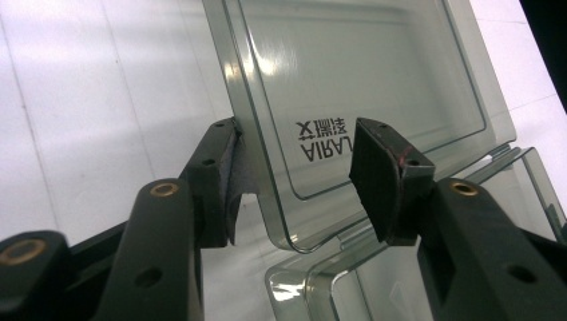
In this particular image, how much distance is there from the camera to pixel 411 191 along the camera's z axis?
0.268 feet

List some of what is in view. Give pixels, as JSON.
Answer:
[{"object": "lid", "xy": [361, 66]}]
